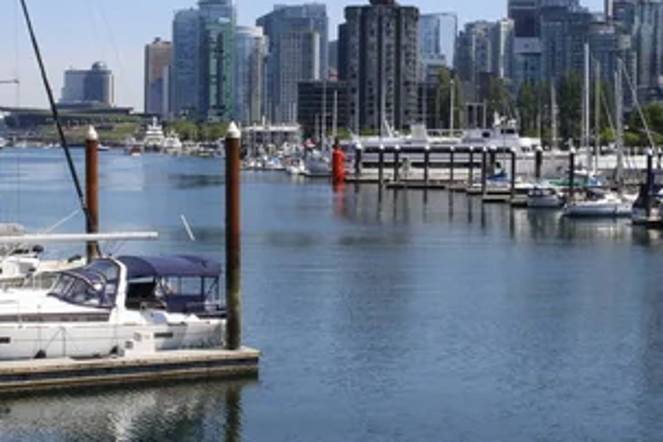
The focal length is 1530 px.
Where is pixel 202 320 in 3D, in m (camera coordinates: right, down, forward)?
(-3.47, 2.67, 41.45)

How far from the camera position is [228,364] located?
4025cm

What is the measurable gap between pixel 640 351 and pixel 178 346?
15.5 m

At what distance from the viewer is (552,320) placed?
54864 millimetres

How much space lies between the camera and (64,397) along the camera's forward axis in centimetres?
3770

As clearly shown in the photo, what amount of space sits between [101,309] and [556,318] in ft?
69.9

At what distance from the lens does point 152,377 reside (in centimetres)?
3899

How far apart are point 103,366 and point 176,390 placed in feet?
6.29

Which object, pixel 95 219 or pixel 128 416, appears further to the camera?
pixel 95 219

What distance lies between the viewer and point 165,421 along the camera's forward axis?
36340mm

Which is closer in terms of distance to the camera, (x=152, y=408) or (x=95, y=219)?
(x=152, y=408)

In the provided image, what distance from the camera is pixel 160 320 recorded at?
40.5 meters

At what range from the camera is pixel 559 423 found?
3721 centimetres

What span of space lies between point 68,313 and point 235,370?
4.64 m

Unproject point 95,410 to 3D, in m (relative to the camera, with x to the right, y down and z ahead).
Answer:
(-5.63, 4.51, 36.91)

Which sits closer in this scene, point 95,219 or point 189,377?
point 189,377

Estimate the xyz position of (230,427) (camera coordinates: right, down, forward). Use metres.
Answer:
(-2.35, 4.83, 36.12)

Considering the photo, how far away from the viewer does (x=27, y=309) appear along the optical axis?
38.8m

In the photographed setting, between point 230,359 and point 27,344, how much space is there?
5.31 m

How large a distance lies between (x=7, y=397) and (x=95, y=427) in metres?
2.90

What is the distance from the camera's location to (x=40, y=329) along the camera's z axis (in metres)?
38.4
